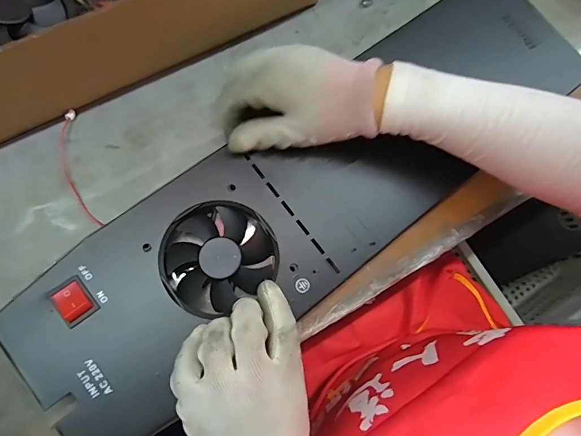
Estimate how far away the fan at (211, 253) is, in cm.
32.5
